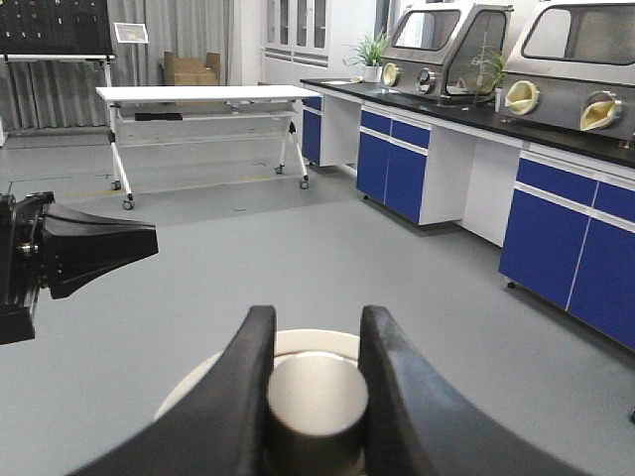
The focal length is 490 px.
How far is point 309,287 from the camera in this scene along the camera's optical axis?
233.0cm

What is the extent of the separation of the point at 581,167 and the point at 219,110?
237.4 cm

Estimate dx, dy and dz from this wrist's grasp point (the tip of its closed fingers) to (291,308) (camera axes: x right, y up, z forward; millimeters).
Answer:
(-111, -348, 2017)

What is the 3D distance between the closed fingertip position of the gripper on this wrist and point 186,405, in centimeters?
4.9

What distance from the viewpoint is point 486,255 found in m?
2.75

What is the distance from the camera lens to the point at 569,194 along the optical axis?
1979mm

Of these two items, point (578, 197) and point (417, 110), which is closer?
point (578, 197)

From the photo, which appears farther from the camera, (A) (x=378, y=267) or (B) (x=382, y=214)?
(B) (x=382, y=214)

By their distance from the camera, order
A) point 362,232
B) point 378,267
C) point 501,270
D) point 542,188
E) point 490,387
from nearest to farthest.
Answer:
point 490,387
point 542,188
point 501,270
point 378,267
point 362,232

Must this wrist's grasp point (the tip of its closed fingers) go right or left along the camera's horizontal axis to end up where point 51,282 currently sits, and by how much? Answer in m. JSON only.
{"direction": "left", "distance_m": 0.177}

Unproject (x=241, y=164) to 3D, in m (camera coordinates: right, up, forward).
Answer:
(-0.664, 0.516, 4.328)

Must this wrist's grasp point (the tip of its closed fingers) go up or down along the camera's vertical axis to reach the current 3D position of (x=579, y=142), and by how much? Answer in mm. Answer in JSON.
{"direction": "up", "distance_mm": 356}

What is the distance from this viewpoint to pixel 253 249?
2692mm

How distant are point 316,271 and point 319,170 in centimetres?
191.4

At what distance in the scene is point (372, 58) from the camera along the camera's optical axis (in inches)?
154.80

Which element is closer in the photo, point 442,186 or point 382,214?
point 442,186

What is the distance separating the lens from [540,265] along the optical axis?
2.16 m

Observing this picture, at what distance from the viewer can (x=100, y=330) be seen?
1936 mm

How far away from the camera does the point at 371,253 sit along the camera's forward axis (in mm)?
2712

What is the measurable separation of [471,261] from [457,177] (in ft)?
1.73

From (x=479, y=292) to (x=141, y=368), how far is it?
1540 millimetres

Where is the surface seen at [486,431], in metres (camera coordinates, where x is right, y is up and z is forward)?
(0.024, -0.030, 0.070)

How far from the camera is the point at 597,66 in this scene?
1962 mm

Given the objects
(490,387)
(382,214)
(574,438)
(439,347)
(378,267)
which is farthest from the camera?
(382,214)

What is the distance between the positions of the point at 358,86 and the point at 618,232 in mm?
2232

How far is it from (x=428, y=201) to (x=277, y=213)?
978 millimetres

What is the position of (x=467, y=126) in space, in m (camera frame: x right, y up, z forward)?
(0.748, 0.476, 2.435)
